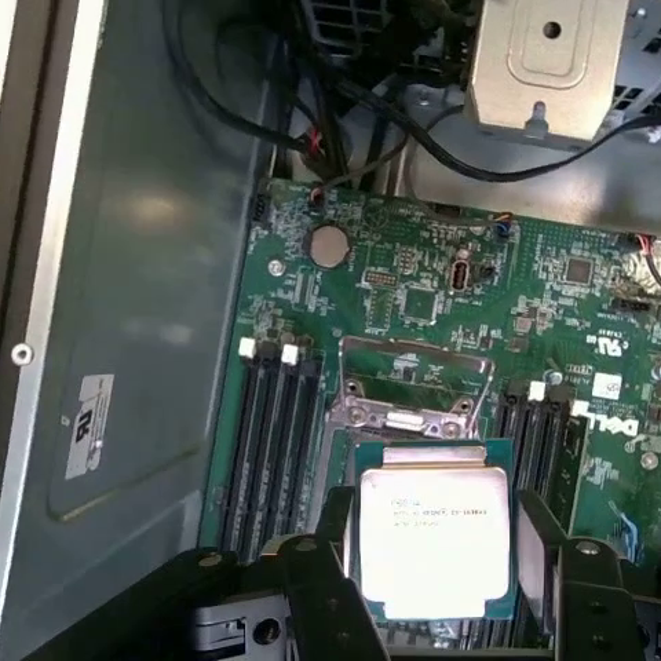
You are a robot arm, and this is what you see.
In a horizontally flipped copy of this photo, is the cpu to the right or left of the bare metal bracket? right
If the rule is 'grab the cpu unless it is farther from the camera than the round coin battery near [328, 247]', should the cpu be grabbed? yes
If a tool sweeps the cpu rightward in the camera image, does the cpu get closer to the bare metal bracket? yes
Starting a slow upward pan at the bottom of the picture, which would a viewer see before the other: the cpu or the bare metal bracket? the cpu
